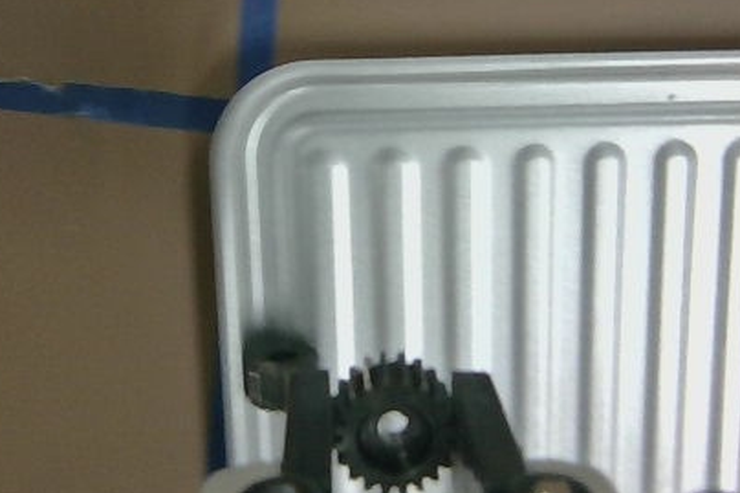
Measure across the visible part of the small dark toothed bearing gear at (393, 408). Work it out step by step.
True span ≈ 2.0 cm
Edges: (393, 360), (393, 486)
Span in pixels = 486 − 360 = 126 px
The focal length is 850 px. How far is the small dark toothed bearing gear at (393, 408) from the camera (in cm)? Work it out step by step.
Distance from the camera = focal length × true span / span in pixels = 850 × 2.0 / 126 = 13.5 cm
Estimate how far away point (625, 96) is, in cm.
23.8
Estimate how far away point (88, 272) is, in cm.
24.4
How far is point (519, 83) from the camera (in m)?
0.24
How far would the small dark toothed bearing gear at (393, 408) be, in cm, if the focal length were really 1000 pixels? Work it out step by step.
Distance from the camera = focal length × true span / span in pixels = 1000 × 2.0 / 126 = 15.9 cm
